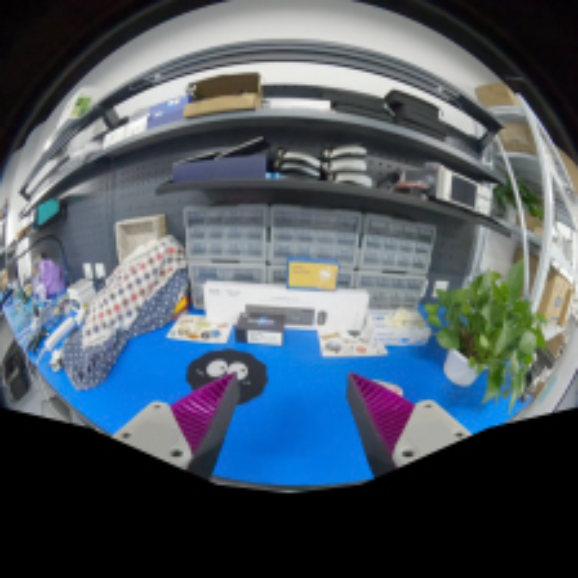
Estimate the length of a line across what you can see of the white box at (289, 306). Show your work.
Actual size: about 54.3 cm
Opposite edges: (204, 302), (366, 311)
Apparent size = sqrt((366 - 204)^2 + (311 - 302)^2) = 162 px
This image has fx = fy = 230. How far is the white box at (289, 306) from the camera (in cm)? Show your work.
Depth = focal length * actual size / apparent size = 230 * 54.3 / 162 = 77.1 cm
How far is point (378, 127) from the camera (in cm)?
49.6
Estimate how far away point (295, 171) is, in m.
0.584
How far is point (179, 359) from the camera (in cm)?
56.7
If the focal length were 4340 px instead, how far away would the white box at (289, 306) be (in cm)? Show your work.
Depth = focal length * actual size / apparent size = 4340 * 54.3 / 162 = 1454.7 cm
